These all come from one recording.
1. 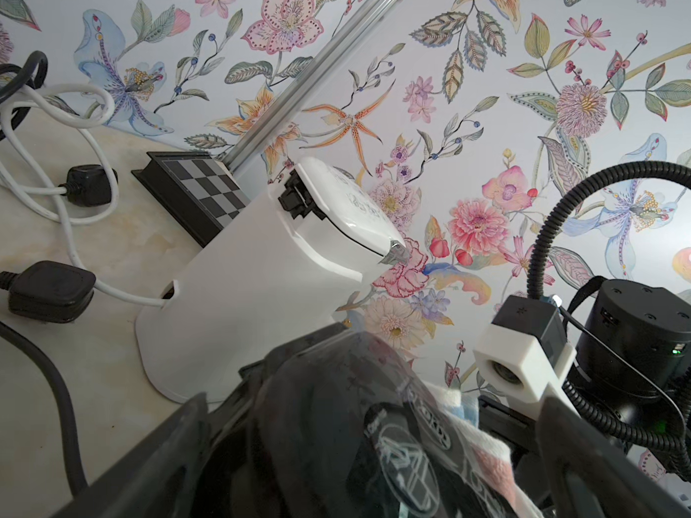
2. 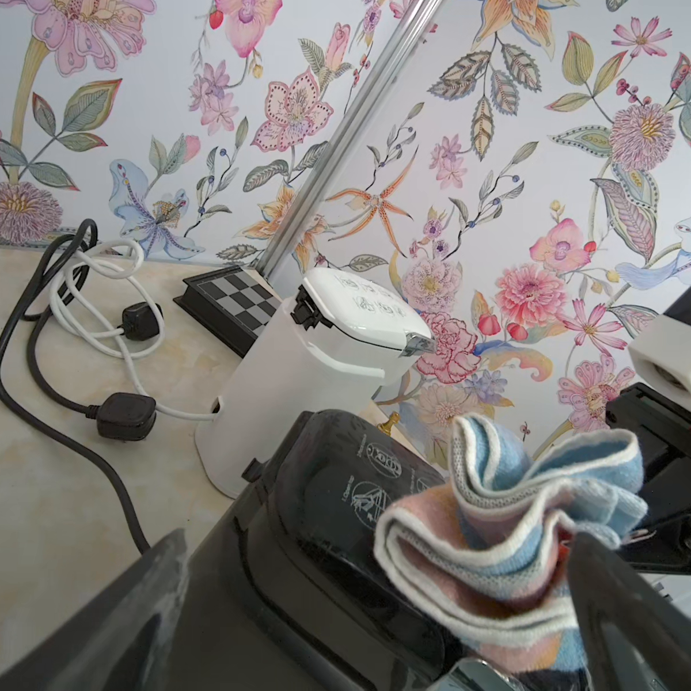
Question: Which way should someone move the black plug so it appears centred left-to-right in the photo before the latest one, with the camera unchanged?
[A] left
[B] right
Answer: B

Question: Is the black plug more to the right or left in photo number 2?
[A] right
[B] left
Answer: B

